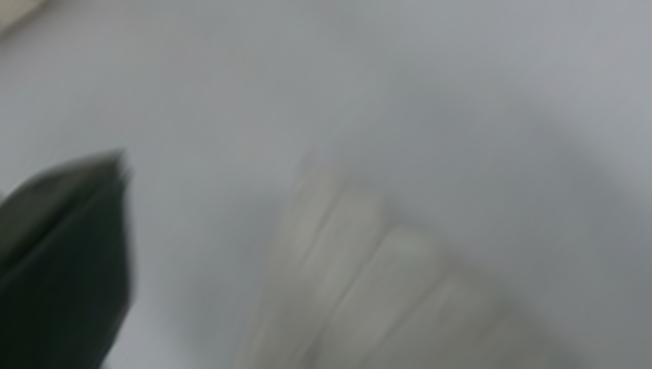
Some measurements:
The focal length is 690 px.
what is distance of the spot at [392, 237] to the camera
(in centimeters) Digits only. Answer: 11.9
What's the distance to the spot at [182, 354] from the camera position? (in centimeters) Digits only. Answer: 16.6
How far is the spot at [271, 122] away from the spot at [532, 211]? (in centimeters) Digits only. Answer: 7.4
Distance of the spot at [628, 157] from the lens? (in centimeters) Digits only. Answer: 18.7
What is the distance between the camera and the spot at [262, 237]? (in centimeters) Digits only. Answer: 17.7
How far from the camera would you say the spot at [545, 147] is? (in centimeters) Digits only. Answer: 18.8
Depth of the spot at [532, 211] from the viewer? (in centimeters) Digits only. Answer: 18.1
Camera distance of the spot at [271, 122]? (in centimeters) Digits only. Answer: 18.9
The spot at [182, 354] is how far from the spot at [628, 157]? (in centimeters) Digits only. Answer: 12.8
